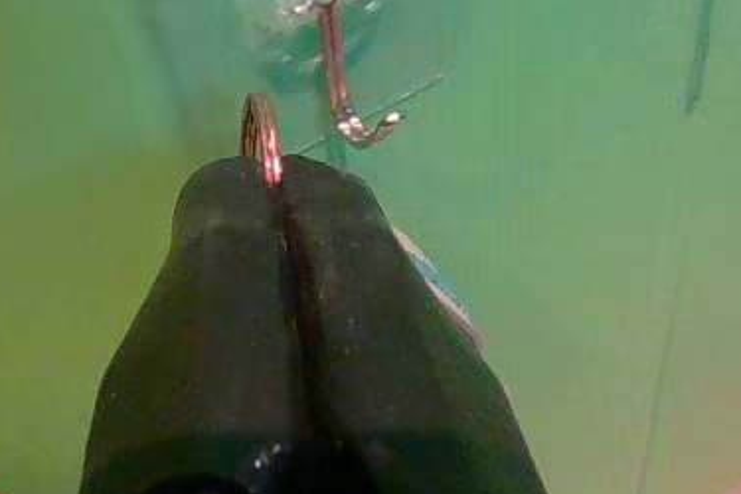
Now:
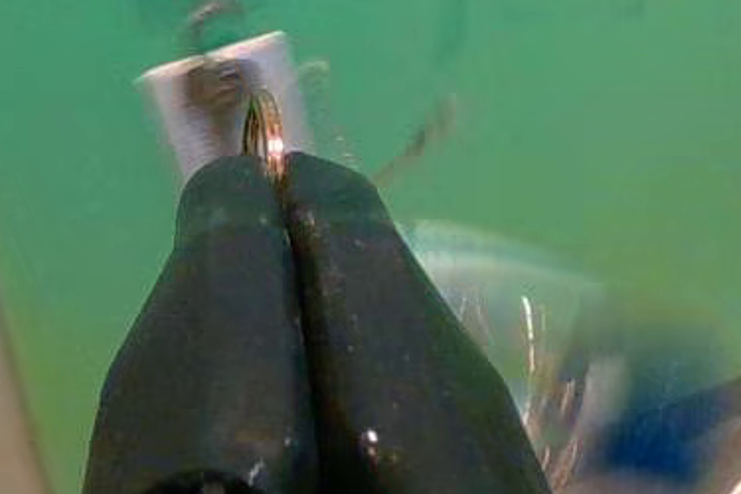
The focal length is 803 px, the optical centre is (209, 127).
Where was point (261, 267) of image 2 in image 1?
on the gripper
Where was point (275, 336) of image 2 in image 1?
on the gripper
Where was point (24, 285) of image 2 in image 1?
out of view
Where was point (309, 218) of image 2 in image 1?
on the gripper
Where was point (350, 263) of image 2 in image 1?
on the gripper
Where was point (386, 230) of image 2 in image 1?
on the gripper
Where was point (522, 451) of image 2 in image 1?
on the gripper
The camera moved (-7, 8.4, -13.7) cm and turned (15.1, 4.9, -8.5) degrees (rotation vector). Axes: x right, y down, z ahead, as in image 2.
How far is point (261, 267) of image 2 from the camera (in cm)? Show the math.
Same point in image 1: it moves with the camera, so can't triangulate
Depth by eye ≈ 7.0 cm
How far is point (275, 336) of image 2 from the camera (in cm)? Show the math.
Same point in image 1: it moves with the camera, so can't triangulate
Depth by eye ≈ 6.3 cm
